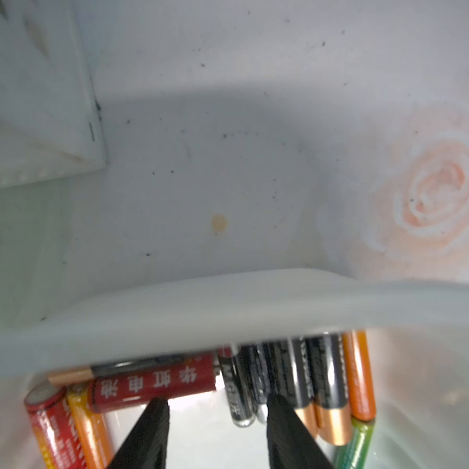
Prompt: What's the straight-line gap from fingertip to the red battery near x=151, y=385? (in centimetres)
Response: 2.5 centimeters

